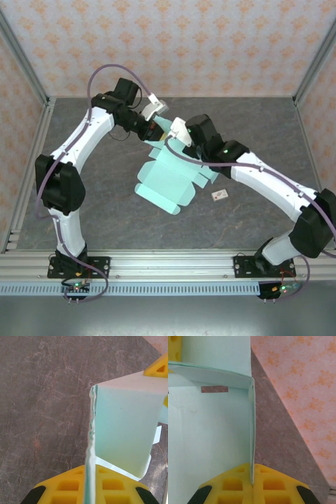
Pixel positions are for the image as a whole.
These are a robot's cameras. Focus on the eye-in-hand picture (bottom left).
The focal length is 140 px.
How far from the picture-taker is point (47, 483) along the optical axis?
6.7 cm

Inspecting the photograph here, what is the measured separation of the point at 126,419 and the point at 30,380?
0.944ft

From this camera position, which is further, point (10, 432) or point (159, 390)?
point (10, 432)

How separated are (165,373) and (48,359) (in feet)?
1.032

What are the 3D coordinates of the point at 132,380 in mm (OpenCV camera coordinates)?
(35, -29, 99)

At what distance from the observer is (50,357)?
0.351 m

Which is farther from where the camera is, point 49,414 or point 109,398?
point 49,414

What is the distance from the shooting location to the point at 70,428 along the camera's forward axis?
31.9 cm

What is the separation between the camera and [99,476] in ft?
0.240

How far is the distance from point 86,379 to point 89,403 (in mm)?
69

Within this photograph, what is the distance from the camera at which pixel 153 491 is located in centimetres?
35.6

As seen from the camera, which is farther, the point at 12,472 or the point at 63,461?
the point at 63,461

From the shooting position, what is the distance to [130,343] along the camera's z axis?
498 millimetres

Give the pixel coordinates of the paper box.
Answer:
(125, 430)

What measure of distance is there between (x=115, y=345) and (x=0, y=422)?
42.0 cm

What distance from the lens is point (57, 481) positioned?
69 millimetres

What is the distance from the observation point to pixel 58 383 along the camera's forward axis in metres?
0.340

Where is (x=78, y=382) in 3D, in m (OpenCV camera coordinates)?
(-0.015, -0.098, 0.363)
